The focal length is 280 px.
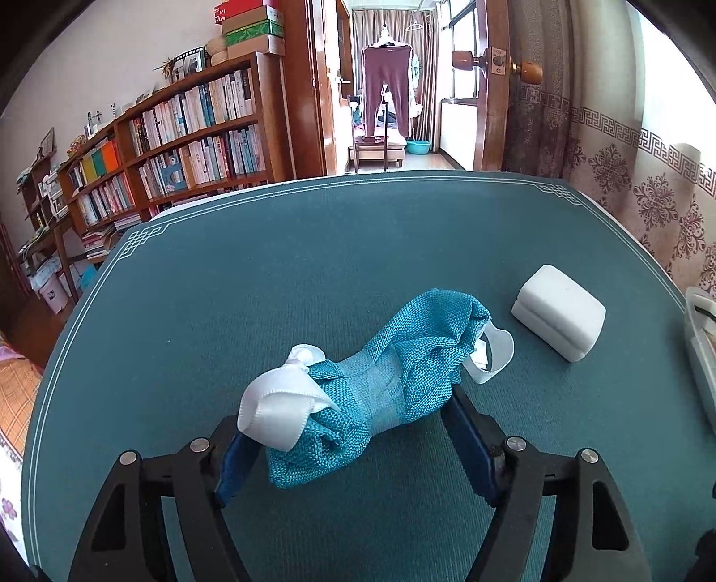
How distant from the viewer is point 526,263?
0.683ft

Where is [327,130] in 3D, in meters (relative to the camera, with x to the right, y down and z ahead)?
(-0.154, -0.859, 1.066)

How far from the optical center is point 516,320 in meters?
0.17

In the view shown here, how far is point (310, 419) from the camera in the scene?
73 millimetres

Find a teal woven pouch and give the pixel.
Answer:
[394,376]

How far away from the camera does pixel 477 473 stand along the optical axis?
7.1 cm

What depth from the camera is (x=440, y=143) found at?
10.915 ft

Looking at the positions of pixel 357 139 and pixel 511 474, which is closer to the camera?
pixel 511 474

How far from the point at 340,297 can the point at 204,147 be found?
1178mm

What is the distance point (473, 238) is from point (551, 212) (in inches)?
6.51

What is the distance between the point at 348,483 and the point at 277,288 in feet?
0.47

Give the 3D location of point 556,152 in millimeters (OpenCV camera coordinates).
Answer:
(552, -457, 528)

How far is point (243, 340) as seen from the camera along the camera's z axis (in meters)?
0.17

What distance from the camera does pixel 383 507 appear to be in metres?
0.10

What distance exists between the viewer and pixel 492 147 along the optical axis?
15.91 inches

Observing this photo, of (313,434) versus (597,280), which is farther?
(597,280)

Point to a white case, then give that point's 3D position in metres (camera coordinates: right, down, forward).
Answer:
(559, 323), at (0.118, 0.005, 0.134)

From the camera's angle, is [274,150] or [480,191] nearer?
[480,191]

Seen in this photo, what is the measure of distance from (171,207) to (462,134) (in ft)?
10.13
